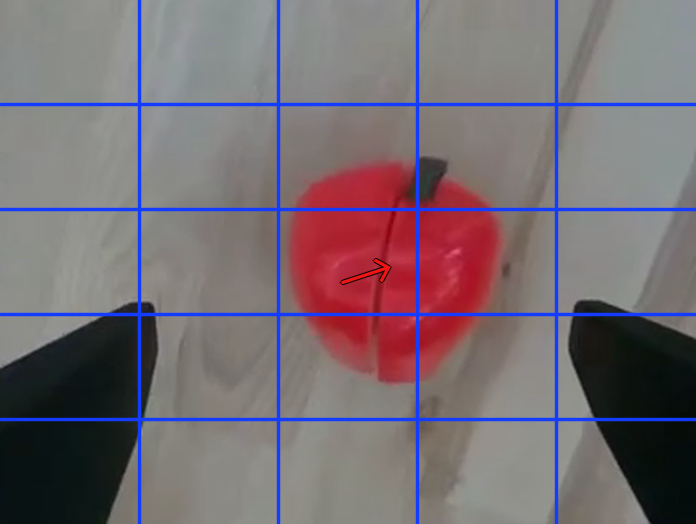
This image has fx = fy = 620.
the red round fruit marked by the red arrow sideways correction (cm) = 0.8 to the right
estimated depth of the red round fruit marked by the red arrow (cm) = 14.9
